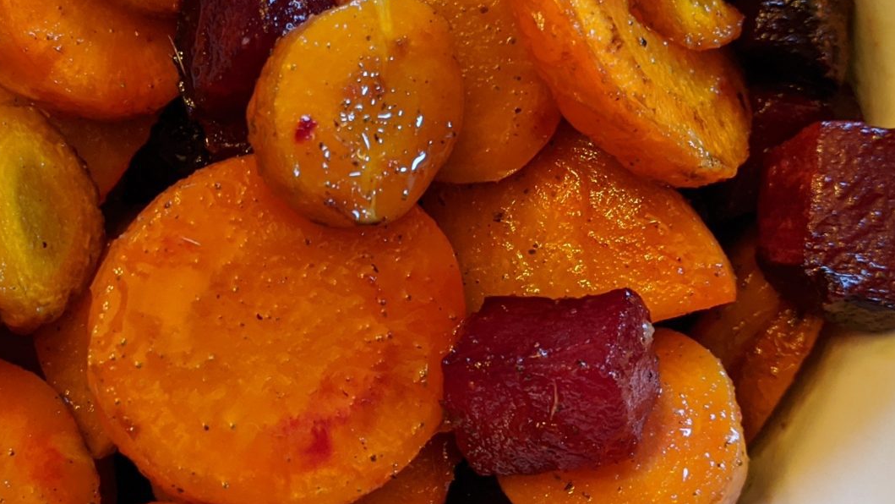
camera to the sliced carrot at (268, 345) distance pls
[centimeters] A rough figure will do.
18 centimetres.
